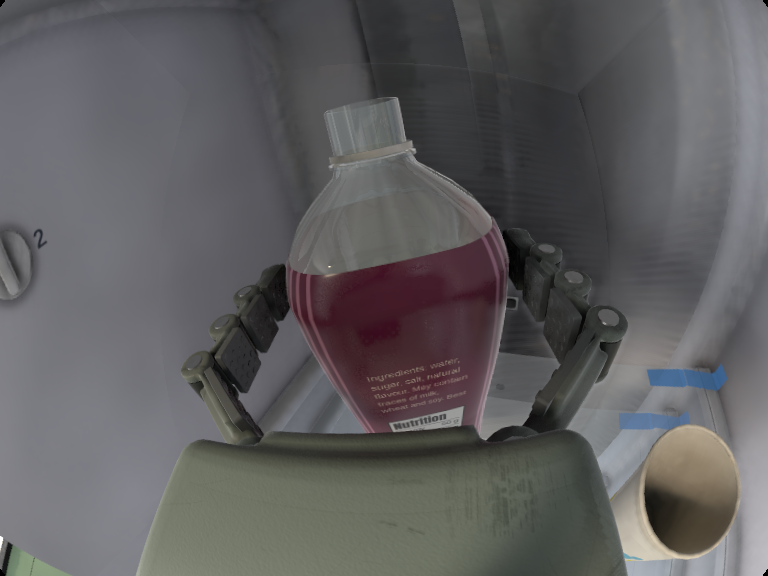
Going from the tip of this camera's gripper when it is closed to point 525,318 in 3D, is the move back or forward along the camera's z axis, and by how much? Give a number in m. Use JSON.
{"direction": "forward", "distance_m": 0.090}

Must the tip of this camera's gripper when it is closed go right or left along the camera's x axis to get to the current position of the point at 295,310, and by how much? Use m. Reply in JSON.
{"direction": "left", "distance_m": 0.035}

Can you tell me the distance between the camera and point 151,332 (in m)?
0.157

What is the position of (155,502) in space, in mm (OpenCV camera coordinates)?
(-191, 180, 136)

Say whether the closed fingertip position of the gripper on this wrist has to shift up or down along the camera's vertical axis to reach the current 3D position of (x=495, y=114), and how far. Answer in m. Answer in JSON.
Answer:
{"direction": "up", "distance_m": 0.104}

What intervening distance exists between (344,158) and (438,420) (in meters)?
0.126

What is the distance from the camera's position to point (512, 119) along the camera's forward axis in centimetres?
15.5

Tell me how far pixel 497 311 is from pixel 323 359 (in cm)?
6.7

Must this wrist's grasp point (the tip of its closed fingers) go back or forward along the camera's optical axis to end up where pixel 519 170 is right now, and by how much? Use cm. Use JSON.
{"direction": "forward", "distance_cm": 2.5}

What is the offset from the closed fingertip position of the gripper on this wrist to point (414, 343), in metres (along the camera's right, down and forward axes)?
(0.006, 0.032, -0.053)

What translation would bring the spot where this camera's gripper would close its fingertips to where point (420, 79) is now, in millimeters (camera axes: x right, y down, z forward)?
(21, -134, 15)

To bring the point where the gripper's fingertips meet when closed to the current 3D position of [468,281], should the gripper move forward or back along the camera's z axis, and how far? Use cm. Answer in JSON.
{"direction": "back", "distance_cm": 6.3}

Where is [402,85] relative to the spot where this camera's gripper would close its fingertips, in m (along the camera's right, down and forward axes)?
(0.009, -0.134, 0.022)

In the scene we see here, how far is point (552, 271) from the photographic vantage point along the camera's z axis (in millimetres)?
96

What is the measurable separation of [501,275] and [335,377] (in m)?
0.074

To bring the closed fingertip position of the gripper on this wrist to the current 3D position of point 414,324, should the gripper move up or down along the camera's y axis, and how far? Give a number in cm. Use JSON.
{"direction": "down", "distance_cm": 2.4}

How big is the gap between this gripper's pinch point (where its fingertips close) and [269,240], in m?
0.161

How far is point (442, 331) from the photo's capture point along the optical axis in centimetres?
9.5

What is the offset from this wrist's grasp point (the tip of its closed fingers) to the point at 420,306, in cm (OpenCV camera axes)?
(0.7, 1.8, -6.1)

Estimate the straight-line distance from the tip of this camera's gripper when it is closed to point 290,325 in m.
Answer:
0.185
